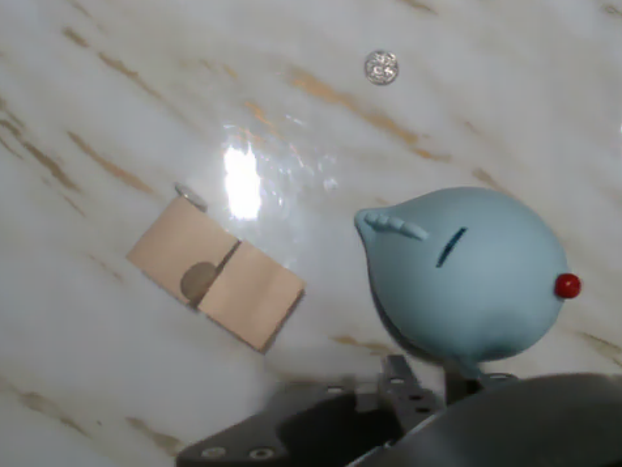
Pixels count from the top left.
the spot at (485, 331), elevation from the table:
4.0 in
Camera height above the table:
16.4 in
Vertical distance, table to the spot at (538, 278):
4.2 in
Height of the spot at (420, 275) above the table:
3.7 in
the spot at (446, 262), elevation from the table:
4.0 in
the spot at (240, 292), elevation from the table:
1.9 in
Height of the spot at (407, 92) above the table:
0.0 in
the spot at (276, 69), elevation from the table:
0.0 in
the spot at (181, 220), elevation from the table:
1.9 in
